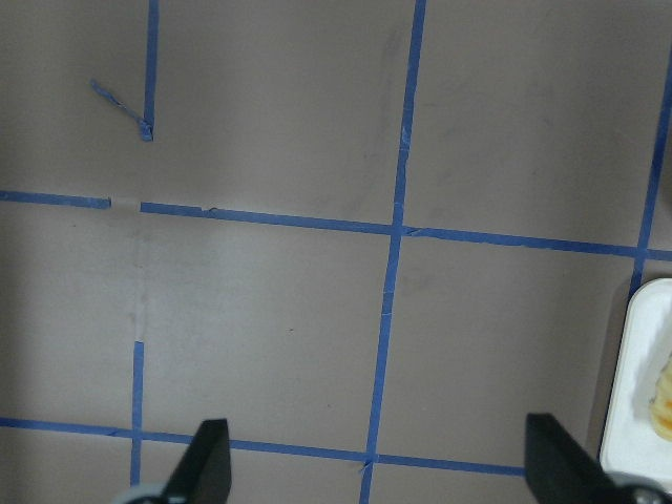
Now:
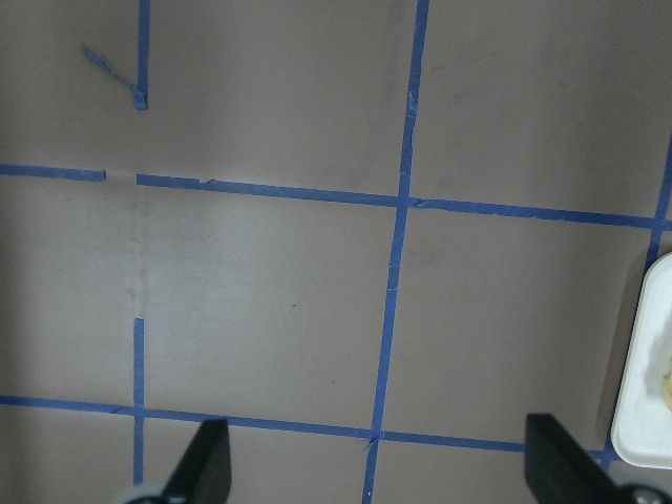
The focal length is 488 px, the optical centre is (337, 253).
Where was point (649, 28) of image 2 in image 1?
[627, 69]
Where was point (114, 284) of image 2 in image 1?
[116, 308]
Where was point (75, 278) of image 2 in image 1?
[77, 302]
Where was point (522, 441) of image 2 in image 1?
[513, 464]
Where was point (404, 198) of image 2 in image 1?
[398, 227]
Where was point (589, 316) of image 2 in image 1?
[577, 341]
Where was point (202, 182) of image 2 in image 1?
[203, 210]
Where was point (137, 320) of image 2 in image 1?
[137, 343]
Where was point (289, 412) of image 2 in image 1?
[285, 435]
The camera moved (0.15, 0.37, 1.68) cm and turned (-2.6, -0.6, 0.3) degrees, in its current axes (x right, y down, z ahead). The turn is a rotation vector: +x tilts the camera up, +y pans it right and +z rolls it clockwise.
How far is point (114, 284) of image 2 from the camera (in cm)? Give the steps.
In image 1: (116, 308)
Lens distortion: small
Corrected for the turn = (116, 308) rotated by (2.6, 0.6, -0.3) degrees = (123, 287)
Parallax in x = 123 - 114 = 9 px, too small to triangulate
Depth ≈ 47.0 cm
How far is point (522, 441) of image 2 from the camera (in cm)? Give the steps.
In image 1: (513, 464)
Lens distortion: small
Corrected for the turn = (513, 464) rotated by (2.6, 0.6, -0.3) degrees = (517, 438)
Parallax in x = 517 - 522 = -5 px, too small to triangulate
Depth ≈ 49.3 cm
